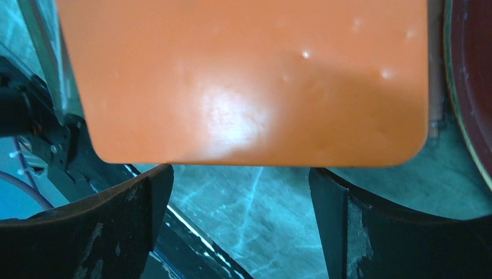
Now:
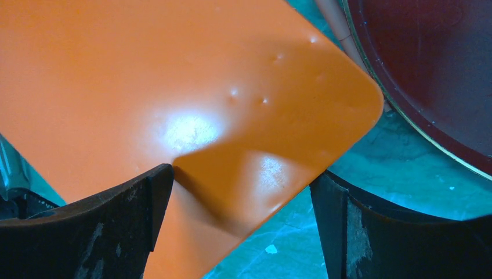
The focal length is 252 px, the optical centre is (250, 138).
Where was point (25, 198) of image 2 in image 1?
[79, 127]
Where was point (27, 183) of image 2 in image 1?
[83, 113]
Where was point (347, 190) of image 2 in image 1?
on the gripper
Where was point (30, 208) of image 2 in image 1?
[82, 139]
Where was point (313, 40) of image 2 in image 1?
moved
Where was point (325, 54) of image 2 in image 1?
moved
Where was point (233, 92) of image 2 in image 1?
moved
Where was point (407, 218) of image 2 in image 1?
on the gripper
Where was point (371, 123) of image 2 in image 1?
moved
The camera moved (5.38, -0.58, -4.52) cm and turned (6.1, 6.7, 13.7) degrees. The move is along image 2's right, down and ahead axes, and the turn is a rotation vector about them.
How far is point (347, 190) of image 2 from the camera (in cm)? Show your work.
In image 1: it moves with the camera, so can't triangulate
Estimated depth ≈ 9.8 cm
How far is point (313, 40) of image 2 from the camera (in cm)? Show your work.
In image 1: it moved, so can't triangulate
Estimated depth ≈ 11.2 cm
